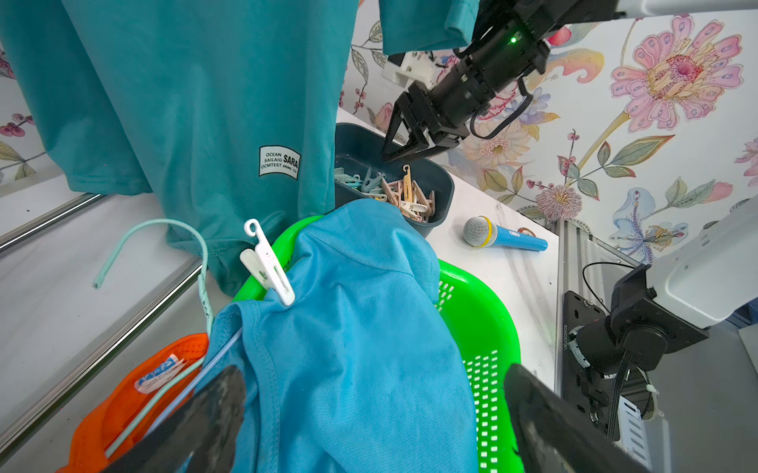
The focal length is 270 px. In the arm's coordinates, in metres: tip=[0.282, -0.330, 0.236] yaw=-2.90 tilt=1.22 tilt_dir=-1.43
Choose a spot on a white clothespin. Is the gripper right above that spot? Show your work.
White clothespin: at (261, 263)
Where the gripper would land: (330, 430)
Offset right in the image ≈ -0.070 m
Offset up in the image ≈ 0.103 m
Image right, in the arm's axes = (cos(yaw), sin(yaw)) = (cos(-2.90), sin(-2.90)) = (-0.971, -0.239)
Image up, in the arm's axes = (-sin(yaw), cos(yaw)) = (0.239, -0.971)
Move = offset right × image right + offset up × image up = -0.070 × (-0.971, -0.239) + 0.103 × (0.239, -0.971) = (0.093, -0.083) m
Target = tip + move = (0.282, -0.330) + (0.093, -0.083) = (0.375, -0.413) m
Distance to move = √(0.093² + (-0.083)²) = 0.125 m
Lined up (within 0.02 m)? 0.125 ≥ 0.02, so no
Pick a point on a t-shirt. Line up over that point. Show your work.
T-shirt: at (182, 97)
Where the gripper would land: (330, 430)
Offset right in the image ≈ -0.172 m
Offset up in the image ≈ 0.228 m
Image right, in the arm's axes = (cos(yaw), sin(yaw)) = (cos(-2.90), sin(-2.90)) = (-0.971, -0.239)
Image up, in the arm's axes = (-sin(yaw), cos(yaw)) = (0.239, -0.971)
Move = offset right × image right + offset up × image up = -0.172 × (-0.971, -0.239) + 0.228 × (0.239, -0.971) = (0.222, -0.180) m
Target = tip + move = (0.282, -0.330) + (0.222, -0.180) = (0.504, -0.510) m
Distance to move = √(0.222² + (-0.180)²) = 0.286 m
Lined up before the move (within 0.02 m)? 0.286 ≥ 0.02, so no
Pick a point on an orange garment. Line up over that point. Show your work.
Orange garment: at (111, 416)
Where the gripper would land: (330, 430)
Offset right in the image ≈ -0.123 m
Offset up in the image ≈ 0.002 m
Image right, in the arm's axes = (cos(yaw), sin(yaw)) = (cos(-2.90), sin(-2.90)) = (-0.971, -0.239)
Image up, in the arm's axes = (-sin(yaw), cos(yaw)) = (0.239, -0.971)
Move = offset right × image right + offset up × image up = -0.123 × (-0.971, -0.239) + 0.002 × (0.239, -0.971) = (0.120, 0.027) m
Target = tip + move = (0.282, -0.330) + (0.120, 0.027) = (0.402, -0.303) m
Distance to move = √(0.120² + 0.027²) = 0.123 m
Lined up before the move (within 0.02 m)? 0.123 ≥ 0.02, so no
